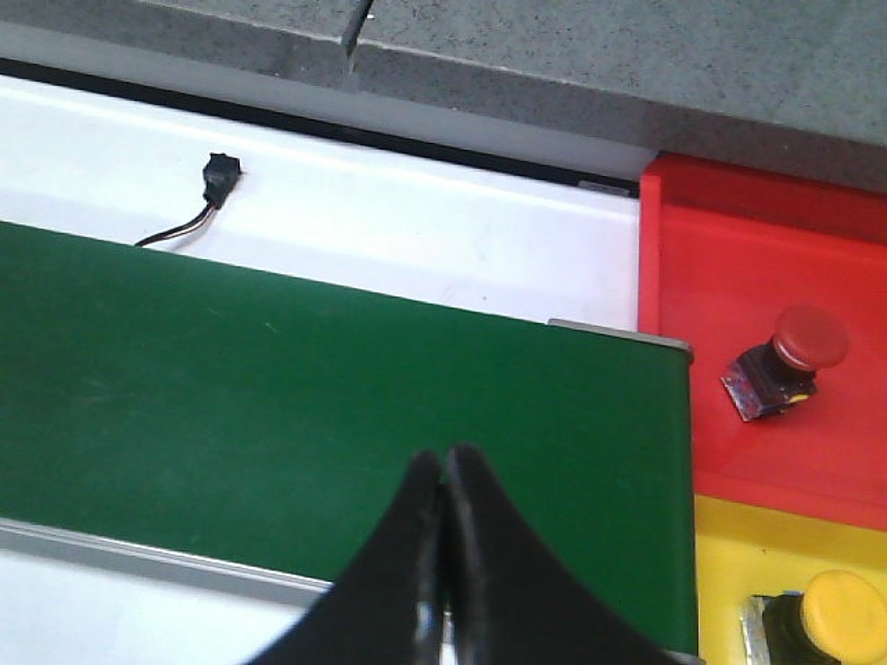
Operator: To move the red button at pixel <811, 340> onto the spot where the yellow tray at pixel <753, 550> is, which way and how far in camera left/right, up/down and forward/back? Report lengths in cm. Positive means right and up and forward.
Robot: [-2.5, -11.6, 1.2]
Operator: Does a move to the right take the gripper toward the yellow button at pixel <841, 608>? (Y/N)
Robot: Y
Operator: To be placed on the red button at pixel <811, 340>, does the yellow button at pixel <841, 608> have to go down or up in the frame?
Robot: up
